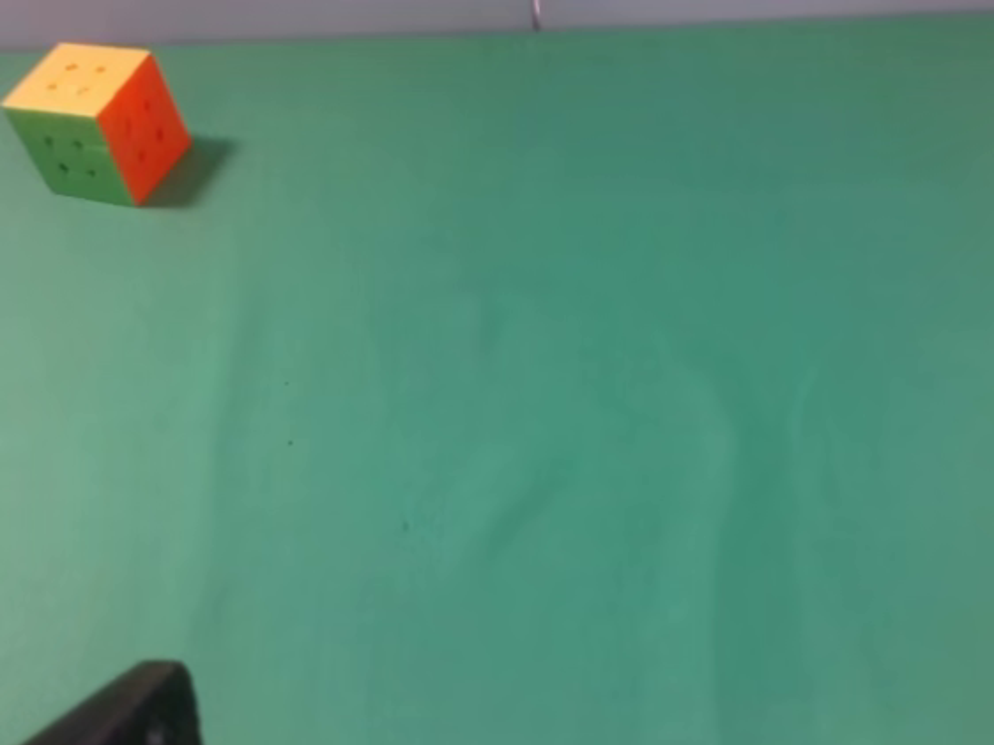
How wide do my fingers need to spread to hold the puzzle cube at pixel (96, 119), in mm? Around 78 mm
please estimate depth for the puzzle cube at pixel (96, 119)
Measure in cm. Around 53.3 cm
